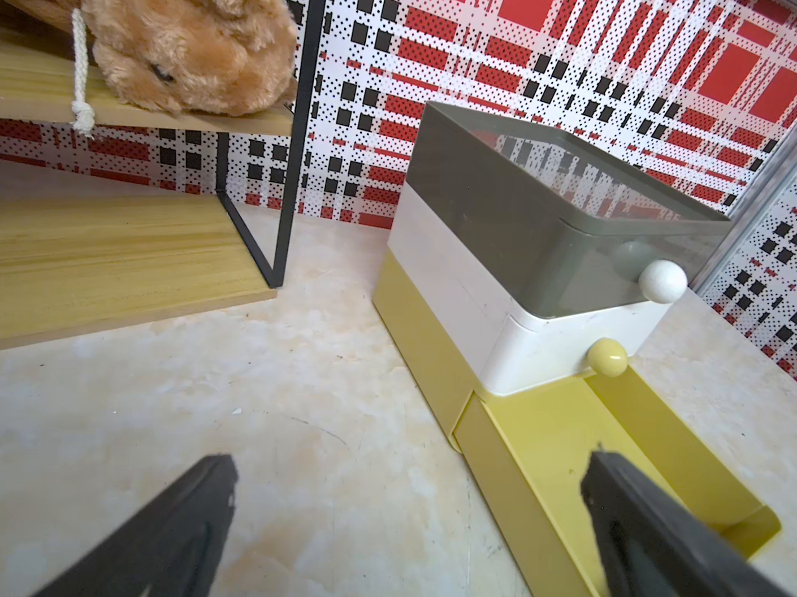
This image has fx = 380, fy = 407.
### If y increases upward from the bottom of the image, is the y of the tan plush toy minus the y of the white knob at (x=665, y=282) negative or positive?
positive

### When shrinking the frame from the left edge only, which survives the crop longest, the tan plush toy or the yellow knob at (x=608, y=359)?
the yellow knob

### From the camera's view, to which side is the tan plush toy displaced from the gripper, right or left?
left

### Would the test x < width / 2 evaluate to true for the yellow knob at (x=608, y=359)?
no

### To drag a selection box from the center of the tan plush toy to the center of the white knob at (x=665, y=282) in top-origin pixel coordinates, would the y displacement be positive or negative?
positive

